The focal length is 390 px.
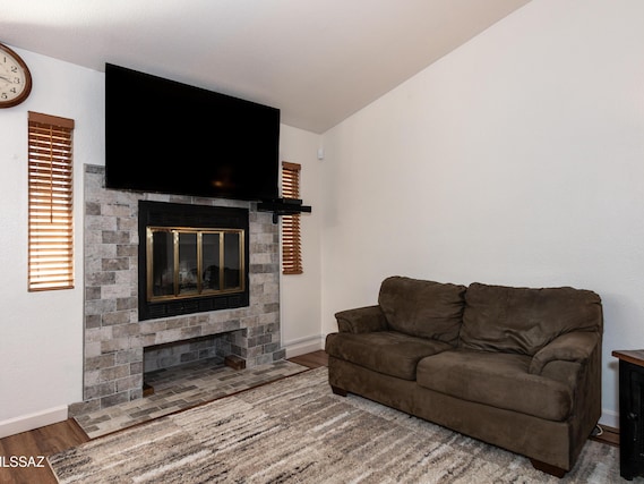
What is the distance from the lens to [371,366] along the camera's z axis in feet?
9.62

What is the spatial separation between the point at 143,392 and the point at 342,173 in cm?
300

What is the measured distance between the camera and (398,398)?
2.78 meters

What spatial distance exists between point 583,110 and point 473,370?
2.03 meters

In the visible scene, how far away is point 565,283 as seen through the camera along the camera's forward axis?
9.69 ft

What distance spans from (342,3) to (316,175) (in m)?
2.17

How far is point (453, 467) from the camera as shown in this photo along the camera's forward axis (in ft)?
7.27

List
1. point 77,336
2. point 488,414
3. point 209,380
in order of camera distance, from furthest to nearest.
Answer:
1. point 209,380
2. point 77,336
3. point 488,414

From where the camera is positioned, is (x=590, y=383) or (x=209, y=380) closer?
(x=590, y=383)

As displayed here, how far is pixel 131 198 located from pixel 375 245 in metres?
2.44

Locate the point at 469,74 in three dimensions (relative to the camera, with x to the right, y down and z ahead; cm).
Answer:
(130, -148, 349)

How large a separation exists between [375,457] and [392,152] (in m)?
2.85

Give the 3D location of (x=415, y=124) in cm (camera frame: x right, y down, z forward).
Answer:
(92, -116, 388)

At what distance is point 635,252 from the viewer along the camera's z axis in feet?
8.67

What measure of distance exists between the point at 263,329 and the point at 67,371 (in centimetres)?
178

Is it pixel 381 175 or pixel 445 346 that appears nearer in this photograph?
pixel 445 346

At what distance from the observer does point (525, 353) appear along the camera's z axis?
2.74 meters

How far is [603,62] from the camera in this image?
2.78m

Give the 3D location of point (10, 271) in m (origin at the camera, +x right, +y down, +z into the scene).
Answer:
(-2.08, 0.20, 2.52)

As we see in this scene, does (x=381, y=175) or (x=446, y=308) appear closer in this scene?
(x=446, y=308)

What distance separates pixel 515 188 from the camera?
322 centimetres

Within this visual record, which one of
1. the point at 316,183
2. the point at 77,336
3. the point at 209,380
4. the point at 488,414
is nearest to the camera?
the point at 488,414

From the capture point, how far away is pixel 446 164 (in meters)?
3.65
